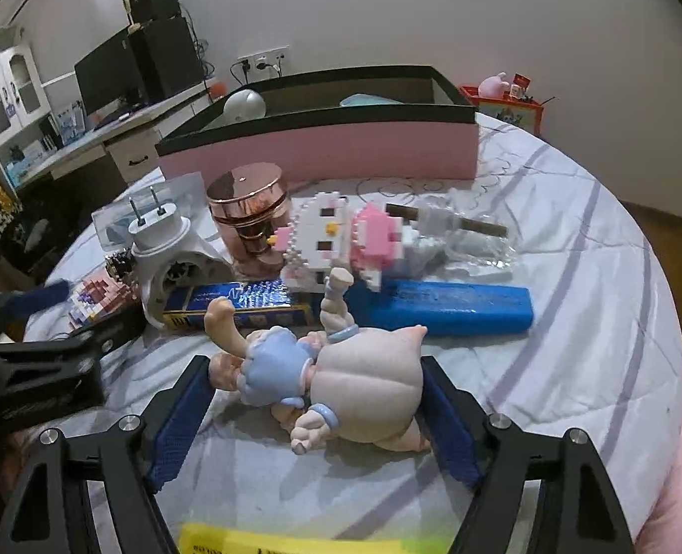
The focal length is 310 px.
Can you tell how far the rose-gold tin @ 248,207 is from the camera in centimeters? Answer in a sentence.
The camera is separated from the rose-gold tin @ 248,207 by 14.5 centimetres.

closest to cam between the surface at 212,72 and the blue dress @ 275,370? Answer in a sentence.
Between the surface at 212,72 and the blue dress @ 275,370, the lens is nearest to the blue dress @ 275,370.

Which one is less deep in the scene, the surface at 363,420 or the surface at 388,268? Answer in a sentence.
Between the surface at 363,420 and the surface at 388,268, the one closer to the camera is the surface at 363,420.

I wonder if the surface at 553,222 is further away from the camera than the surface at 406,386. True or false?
true

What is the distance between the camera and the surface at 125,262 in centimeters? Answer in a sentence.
The distance from the camera to the surface at 125,262 is 13.8 centimetres.

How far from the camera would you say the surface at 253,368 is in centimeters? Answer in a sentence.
From the lens, the surface at 253,368 is about 9.5 centimetres away.

